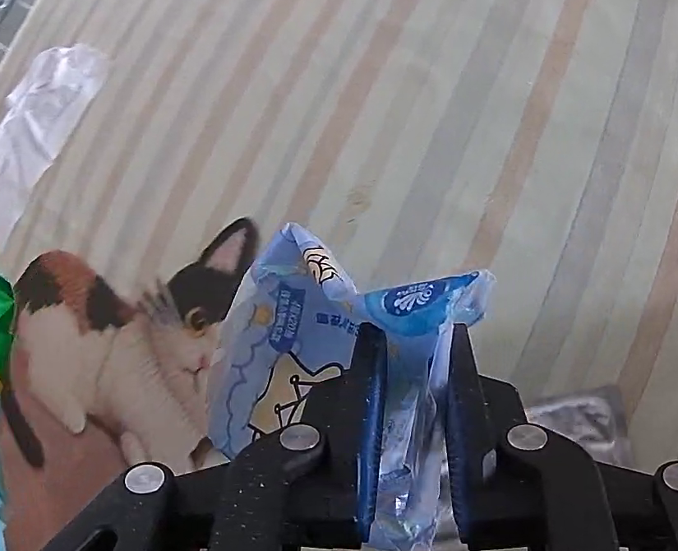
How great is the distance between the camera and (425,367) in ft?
0.361

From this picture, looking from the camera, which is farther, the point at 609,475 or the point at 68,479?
the point at 68,479

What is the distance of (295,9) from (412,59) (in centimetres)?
9.2

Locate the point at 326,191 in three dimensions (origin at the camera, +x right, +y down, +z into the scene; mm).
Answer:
(-6, -42, 251)

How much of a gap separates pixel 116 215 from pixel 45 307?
9.2 centimetres

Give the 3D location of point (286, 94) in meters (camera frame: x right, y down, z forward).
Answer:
(-0.031, -0.100, 0.271)

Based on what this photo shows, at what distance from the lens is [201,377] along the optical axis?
260 millimetres

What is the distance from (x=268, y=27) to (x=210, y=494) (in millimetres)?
283

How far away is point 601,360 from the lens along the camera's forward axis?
0.191m

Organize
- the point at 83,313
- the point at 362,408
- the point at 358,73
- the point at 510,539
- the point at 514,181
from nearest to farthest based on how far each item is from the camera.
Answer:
the point at 510,539
the point at 362,408
the point at 514,181
the point at 358,73
the point at 83,313

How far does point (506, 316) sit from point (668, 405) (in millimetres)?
83

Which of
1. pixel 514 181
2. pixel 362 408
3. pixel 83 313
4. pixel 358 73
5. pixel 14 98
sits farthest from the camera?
pixel 14 98

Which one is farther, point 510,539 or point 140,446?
point 140,446

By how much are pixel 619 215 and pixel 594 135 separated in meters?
0.040

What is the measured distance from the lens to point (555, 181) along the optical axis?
210mm

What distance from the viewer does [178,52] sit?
31.3 cm

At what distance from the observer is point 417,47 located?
0.810ft

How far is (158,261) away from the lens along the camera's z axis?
0.284 m

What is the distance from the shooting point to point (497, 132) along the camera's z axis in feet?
0.733

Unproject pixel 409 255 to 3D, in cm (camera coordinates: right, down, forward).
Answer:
(3.2, -0.9, 23.0)

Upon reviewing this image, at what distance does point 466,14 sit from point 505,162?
0.091 metres

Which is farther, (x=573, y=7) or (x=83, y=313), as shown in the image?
(x=83, y=313)

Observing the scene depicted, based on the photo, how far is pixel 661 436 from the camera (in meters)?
0.175
